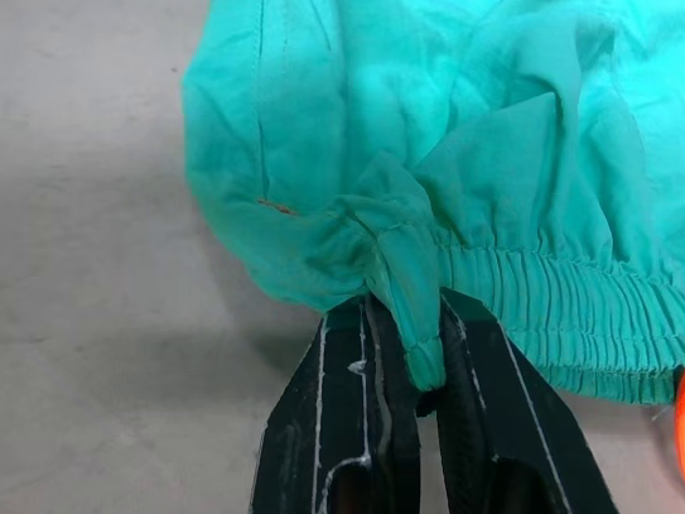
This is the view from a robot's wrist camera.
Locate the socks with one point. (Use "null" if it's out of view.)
null
